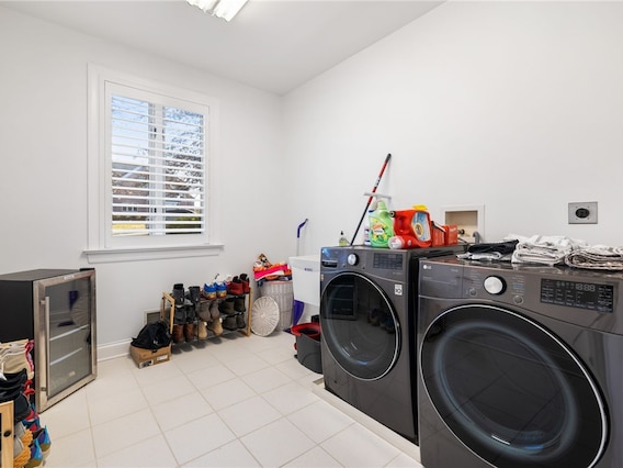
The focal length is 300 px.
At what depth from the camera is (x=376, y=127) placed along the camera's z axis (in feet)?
8.41

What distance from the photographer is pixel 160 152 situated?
281 cm

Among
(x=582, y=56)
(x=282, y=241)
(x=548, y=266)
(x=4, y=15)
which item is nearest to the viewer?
(x=548, y=266)

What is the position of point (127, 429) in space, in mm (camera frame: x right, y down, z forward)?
(-1021, 1078, 1622)

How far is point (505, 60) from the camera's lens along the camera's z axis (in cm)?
184

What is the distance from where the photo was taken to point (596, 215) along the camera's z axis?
153cm

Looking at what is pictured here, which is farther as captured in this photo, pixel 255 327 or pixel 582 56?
pixel 255 327

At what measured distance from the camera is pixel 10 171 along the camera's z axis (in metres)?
2.12

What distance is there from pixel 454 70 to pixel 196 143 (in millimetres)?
2377

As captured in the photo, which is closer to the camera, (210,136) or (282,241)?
(210,136)

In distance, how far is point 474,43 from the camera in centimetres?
197

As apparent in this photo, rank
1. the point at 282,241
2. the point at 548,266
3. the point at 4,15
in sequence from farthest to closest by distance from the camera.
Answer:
the point at 282,241 > the point at 4,15 > the point at 548,266

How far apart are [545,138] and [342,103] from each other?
172 cm

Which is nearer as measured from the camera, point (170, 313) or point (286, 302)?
point (170, 313)

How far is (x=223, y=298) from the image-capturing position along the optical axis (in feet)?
9.46

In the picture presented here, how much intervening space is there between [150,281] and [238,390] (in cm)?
138

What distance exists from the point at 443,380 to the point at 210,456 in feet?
3.82

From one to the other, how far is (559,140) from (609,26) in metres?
0.55

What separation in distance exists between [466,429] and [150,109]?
3293 mm

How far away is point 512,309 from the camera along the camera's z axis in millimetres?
1059

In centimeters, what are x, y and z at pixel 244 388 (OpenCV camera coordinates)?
(-47, 107, 206)

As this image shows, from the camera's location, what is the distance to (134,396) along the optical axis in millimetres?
1947

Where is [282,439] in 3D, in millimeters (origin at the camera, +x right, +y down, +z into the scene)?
(-157, 1086, 1562)
